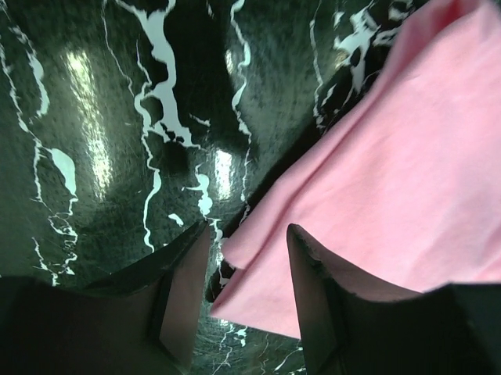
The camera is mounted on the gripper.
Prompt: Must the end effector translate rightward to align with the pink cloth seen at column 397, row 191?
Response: yes

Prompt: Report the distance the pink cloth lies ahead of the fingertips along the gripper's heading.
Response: 3.2 centimeters

